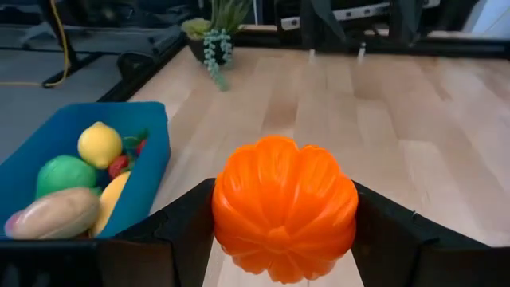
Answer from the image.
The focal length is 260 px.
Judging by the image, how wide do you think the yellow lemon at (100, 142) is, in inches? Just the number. 1.7
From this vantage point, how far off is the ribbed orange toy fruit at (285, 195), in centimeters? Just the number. 7.4
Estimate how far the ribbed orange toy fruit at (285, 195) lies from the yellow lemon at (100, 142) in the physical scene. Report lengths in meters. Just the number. 0.274
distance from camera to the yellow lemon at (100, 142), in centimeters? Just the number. 28.0
